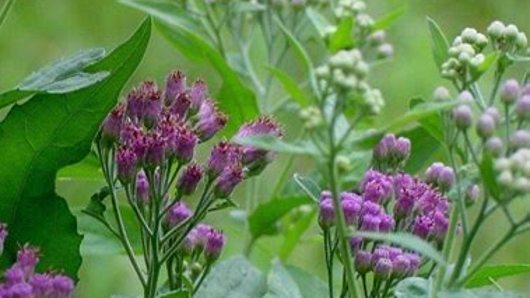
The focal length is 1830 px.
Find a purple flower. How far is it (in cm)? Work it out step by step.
Pixel: (209, 121)
Endpoints: (204, 140), (211, 101)
Apparent span = √((211 − 204)² + (140 − 101)²) = 40 px
Real span ≈ 1.1 cm
Depth = focal length × real span / apparent span = 1830 × 1.1 / 40 = 50.3 cm
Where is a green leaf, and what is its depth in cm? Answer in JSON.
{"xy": [35, 162], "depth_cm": 50.6}
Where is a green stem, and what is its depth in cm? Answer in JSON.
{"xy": [351, 273], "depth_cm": 44.0}
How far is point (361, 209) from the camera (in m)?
0.49
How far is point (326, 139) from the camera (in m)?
0.44
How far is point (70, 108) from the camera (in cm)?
49.8
